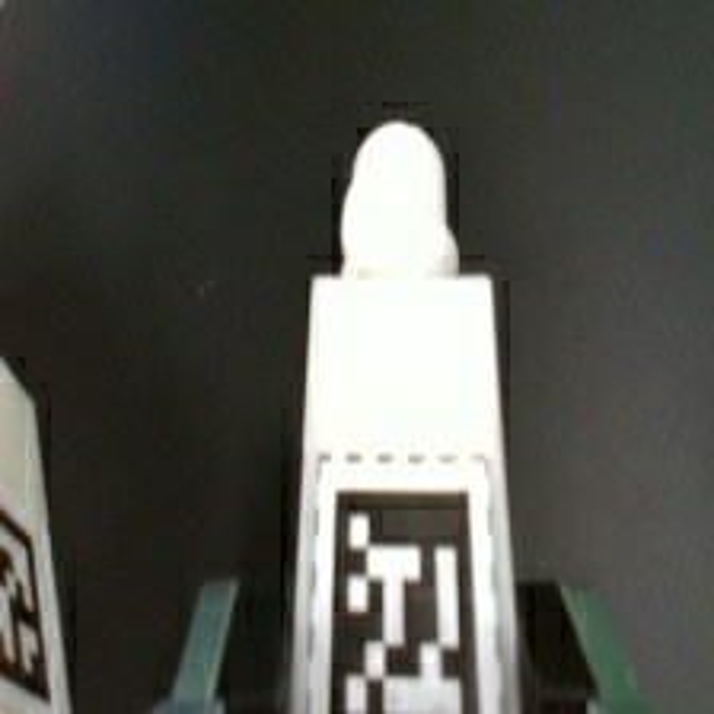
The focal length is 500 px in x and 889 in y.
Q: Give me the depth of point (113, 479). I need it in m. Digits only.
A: 0.11
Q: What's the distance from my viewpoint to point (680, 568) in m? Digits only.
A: 0.10
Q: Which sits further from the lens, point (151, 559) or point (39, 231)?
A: point (39, 231)
